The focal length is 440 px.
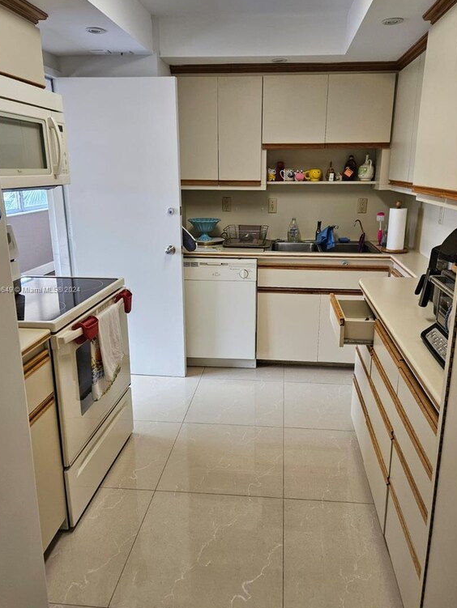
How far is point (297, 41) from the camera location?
8.91 ft

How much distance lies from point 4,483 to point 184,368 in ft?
7.03

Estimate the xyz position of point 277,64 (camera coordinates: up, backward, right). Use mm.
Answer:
(1647, -2968, 336)

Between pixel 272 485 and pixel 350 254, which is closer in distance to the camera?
pixel 272 485

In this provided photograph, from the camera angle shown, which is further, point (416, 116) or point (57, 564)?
point (416, 116)

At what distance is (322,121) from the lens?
3060mm

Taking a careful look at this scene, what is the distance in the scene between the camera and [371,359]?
6.64 ft

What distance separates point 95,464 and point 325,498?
1.07 metres

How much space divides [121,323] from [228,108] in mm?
1774

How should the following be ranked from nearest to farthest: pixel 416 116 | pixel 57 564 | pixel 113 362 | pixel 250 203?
pixel 57 564, pixel 113 362, pixel 416 116, pixel 250 203

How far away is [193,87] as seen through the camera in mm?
3070

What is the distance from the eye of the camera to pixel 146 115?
9.01ft

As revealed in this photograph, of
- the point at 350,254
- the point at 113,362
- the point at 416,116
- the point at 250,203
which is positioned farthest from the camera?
the point at 250,203

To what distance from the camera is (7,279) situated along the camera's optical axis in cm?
107

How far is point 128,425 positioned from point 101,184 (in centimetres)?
155

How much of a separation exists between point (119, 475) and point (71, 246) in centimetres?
165

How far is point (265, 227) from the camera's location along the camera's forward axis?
11.3ft

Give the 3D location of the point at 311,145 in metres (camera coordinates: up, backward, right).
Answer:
(1.14, -3.12, 0.60)

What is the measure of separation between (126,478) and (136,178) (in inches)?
71.4

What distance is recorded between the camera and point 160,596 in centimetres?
160

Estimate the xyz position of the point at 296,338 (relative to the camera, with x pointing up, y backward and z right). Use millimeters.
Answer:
(-248, -3242, 498)

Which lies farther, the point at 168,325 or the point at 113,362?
the point at 168,325

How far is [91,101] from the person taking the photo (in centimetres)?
275
